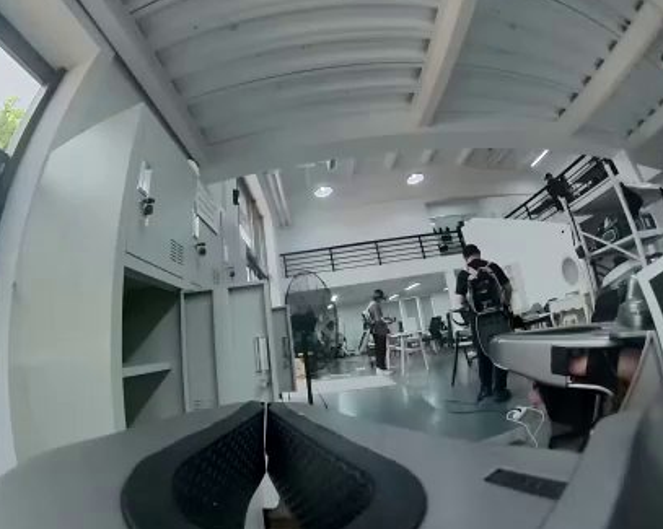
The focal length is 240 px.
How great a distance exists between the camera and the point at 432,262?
661.4cm

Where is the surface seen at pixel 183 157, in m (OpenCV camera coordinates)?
(-0.496, -0.391, 0.716)

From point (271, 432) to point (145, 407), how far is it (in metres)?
0.743

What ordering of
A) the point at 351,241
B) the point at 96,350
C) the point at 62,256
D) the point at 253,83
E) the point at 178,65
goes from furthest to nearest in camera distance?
the point at 351,241 > the point at 253,83 > the point at 178,65 > the point at 62,256 > the point at 96,350

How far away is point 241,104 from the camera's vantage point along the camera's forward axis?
162.1 centimetres

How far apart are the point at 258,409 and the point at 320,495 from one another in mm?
44

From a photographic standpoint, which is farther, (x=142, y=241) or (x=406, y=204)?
(x=406, y=204)

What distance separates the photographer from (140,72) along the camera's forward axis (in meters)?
0.937

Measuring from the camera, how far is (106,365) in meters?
0.292

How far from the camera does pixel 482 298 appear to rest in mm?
2510

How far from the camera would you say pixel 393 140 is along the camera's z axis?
2.011 meters

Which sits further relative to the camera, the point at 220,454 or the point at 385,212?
the point at 385,212

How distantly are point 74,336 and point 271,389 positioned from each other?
0.483 metres

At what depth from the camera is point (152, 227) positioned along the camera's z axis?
49.8 centimetres

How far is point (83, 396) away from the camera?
0.877 ft

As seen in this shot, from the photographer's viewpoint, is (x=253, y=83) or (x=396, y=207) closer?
(x=253, y=83)

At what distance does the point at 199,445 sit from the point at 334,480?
0.043 meters

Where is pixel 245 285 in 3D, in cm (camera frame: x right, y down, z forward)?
(-23.7, 5.8, 64.7)

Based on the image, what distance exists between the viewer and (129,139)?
0.440 m

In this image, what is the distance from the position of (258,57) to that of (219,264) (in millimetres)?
1414

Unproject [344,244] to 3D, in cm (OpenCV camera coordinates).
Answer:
(35.7, -52.8, 675.7)

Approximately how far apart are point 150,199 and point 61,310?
12.88 inches

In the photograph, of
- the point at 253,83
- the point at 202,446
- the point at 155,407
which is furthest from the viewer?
the point at 253,83
